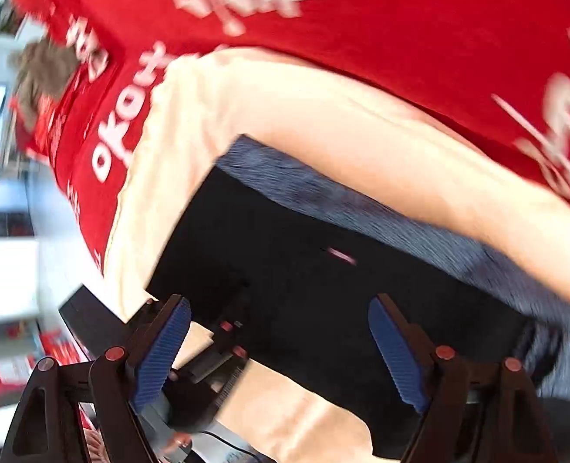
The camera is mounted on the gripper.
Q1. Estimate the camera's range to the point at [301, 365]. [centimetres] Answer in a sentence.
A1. The camera is 23.3 cm from the point at [301, 365].

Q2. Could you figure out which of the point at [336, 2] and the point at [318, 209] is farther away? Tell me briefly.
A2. The point at [318, 209], by depth.

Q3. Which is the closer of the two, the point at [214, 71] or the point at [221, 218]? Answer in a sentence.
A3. That's the point at [221, 218].

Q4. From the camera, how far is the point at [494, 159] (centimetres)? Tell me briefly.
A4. 18.9 cm.

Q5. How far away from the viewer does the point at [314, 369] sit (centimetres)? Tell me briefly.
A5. 22.9 cm, roughly.

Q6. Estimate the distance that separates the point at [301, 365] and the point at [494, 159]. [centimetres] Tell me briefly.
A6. About 27.2 cm apart.

